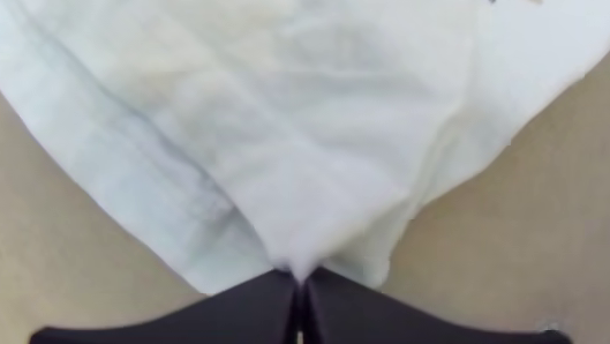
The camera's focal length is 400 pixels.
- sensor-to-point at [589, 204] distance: 16.5 centimetres
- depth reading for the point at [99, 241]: 12.9 centimetres
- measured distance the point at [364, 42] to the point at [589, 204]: 14.7 centimetres
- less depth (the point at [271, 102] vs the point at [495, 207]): the point at [271, 102]
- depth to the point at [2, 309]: 12.6 centimetres
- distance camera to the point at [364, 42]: 11.7 centimetres
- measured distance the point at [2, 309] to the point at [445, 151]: 18.9 centimetres
